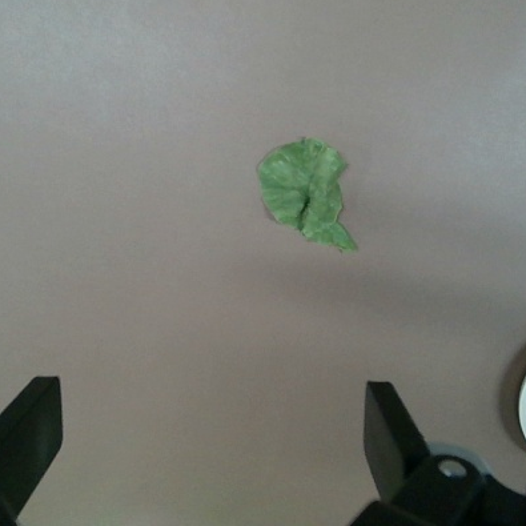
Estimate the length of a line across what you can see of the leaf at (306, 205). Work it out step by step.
Physical span ~ 11.7 cm
Endpoints: (298, 142), (311, 240)
Span in the image = sqrt((311 - 298)**2 + (240 - 142)**2) = 99 px
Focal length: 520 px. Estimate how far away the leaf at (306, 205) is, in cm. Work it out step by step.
Depth = focal length * physical span / span in the image = 520 * 11.7 / 99 = 61.5 cm
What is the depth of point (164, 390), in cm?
65.5
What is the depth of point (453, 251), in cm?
63.0
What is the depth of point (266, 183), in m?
0.610
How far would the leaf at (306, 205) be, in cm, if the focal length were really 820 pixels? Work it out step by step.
Depth = focal length * physical span / span in the image = 820 * 11.7 / 99 = 96.9 cm
